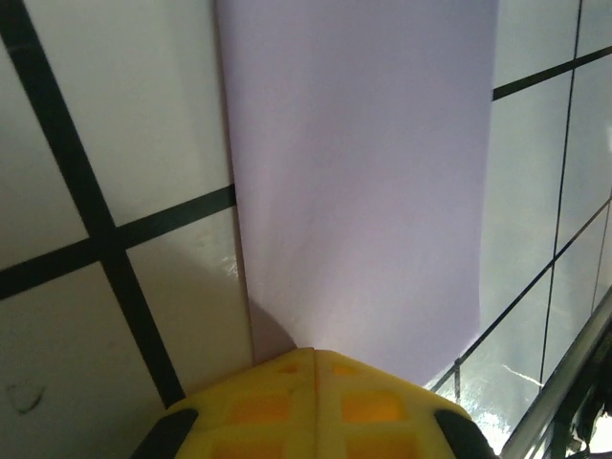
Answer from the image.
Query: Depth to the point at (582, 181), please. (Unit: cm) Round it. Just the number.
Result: 21
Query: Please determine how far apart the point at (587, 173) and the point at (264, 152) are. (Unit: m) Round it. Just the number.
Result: 0.22
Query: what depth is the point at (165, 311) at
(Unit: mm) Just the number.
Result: 68
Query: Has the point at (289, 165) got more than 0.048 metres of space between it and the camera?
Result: yes
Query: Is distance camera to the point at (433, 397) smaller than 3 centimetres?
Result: no
